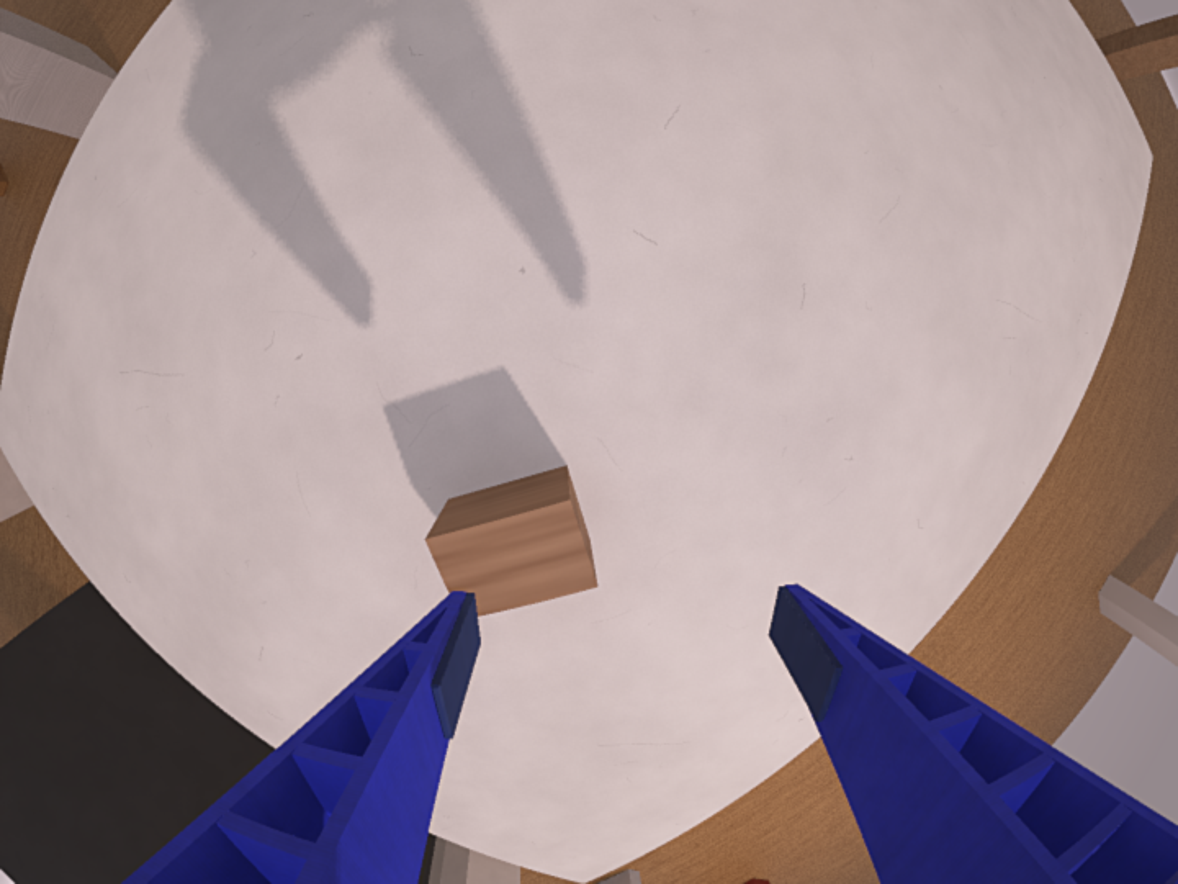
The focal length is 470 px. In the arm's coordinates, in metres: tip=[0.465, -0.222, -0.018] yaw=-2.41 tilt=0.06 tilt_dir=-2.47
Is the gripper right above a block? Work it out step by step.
Block: at (514, 542)
Spot straight below the gripper: (600, 503)
Gap right in the picture: about -0.028 m
Gap up in the picture: about 0.002 m
Picture right, in the arm's axes = (cos(yaw), sin(yaw)) = (cos(-2.41), sin(-2.41)) = (-0.744, -0.668)
Picture up, in the arm's axes = (-sin(yaw), cos(yaw)) = (0.668, -0.744)
Move = gap right * picture right + gap up * picture up = -0.028 * (-0.744, -0.668) + 0.002 * (0.668, -0.744) = (0.022, 0.017) m
Goal = tip + move = (0.465, -0.222) + (0.022, 0.017) = (0.487, -0.205) m
Distance to move = sqrt(0.022^2 + 0.017^2) = 0.028 m
Lined up (within 0.02 m)? 0.028 >= 0.02, so no
